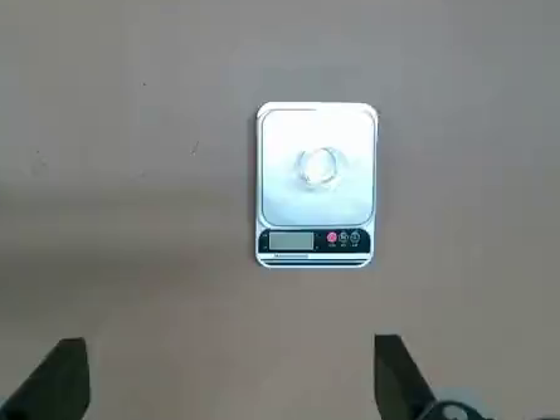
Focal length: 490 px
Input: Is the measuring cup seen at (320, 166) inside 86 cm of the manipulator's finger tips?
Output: yes
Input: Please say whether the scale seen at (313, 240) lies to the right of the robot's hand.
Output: yes
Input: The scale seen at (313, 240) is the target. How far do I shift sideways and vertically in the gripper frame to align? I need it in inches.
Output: Shift 2.8 in right and 3.4 in down.
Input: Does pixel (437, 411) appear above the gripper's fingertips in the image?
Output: No.
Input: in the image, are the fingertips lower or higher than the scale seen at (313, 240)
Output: In the image, the fingertips appear lower than the scale seen at (313, 240).
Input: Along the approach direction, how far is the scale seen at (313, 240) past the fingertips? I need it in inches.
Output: Looks like 17.2 in.
